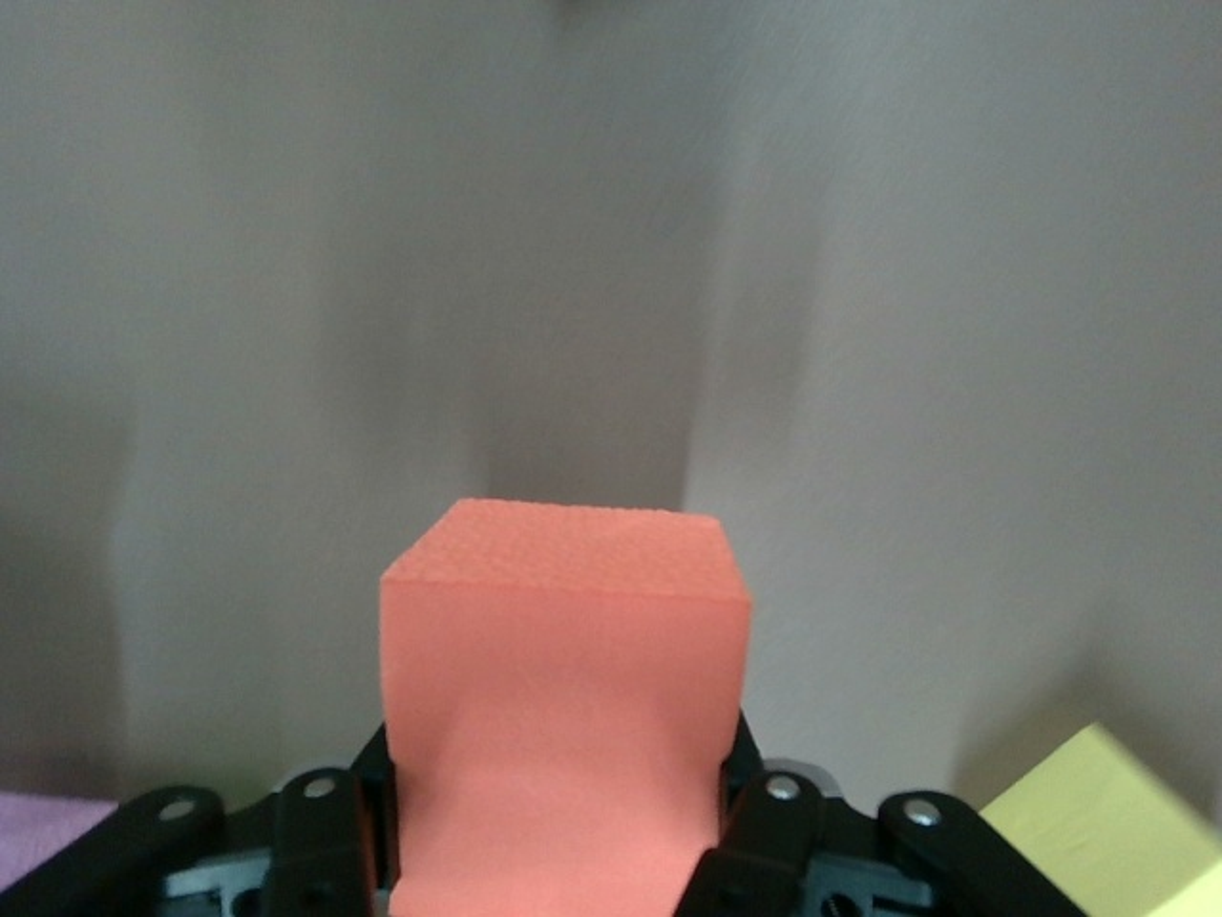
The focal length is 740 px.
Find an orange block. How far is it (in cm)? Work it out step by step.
Position in the image: (566, 640)
Edge pixels: (386, 708), (737, 708)
Size in pixels = 737 - 386 = 351 px
Actual size ≈ 5.6 cm
Distance from the camera = focal length · actual size / size in pixels = 740 · 5.6 / 351 = 11.8 cm
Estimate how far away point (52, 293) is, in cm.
23.5
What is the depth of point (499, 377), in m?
0.231
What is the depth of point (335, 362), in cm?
23.3
